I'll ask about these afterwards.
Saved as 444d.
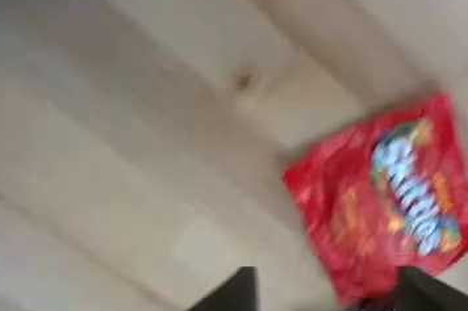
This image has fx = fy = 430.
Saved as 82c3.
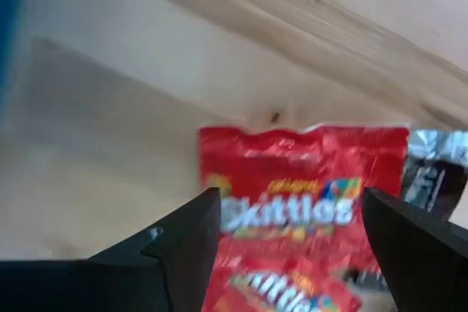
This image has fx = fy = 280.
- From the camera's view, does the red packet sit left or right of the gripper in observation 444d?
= right
